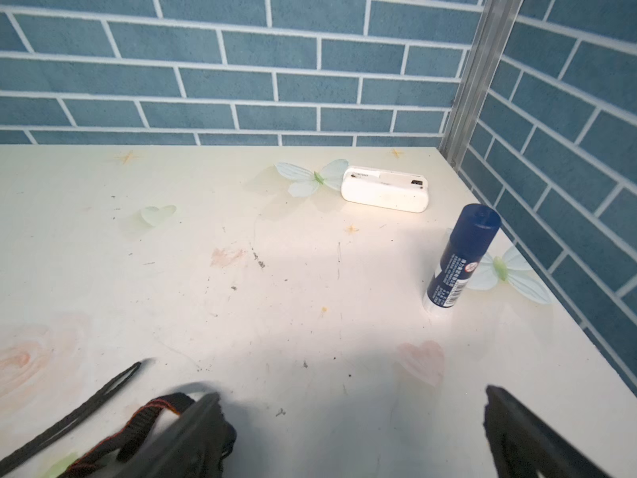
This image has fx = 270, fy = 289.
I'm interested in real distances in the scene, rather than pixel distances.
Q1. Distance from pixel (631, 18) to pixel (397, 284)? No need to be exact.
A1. 31 cm.

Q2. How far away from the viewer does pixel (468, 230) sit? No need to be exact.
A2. 17 cm.

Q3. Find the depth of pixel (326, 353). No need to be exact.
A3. 20 cm.

